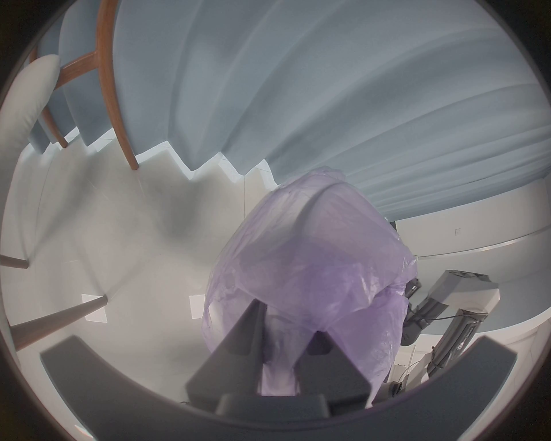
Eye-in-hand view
The range from the camera to the surface at [221, 126] is 33.5 centimetres.
The surface at [169, 331] has a depth from the camera of 33.1 centimetres.
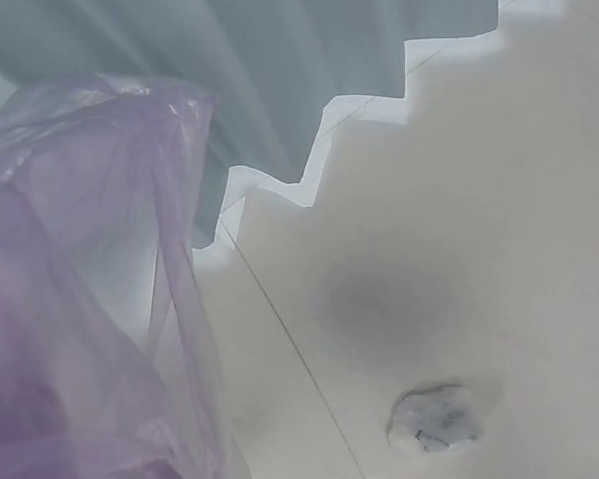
The range from the camera to the surface at [355, 366] is 51.4 centimetres.
The surface at [347, 103] has a depth from the camera of 67.9 centimetres.
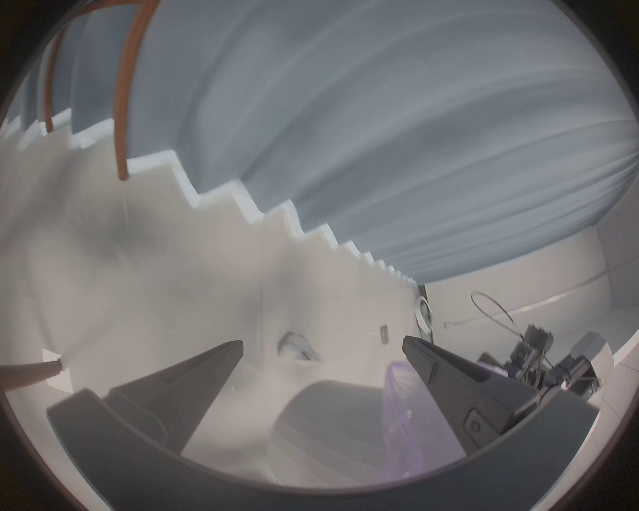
The range from the camera to the surface at [241, 223] is 46.1 centimetres.
The surface at [407, 307] has a depth from the camera of 148.6 centimetres.
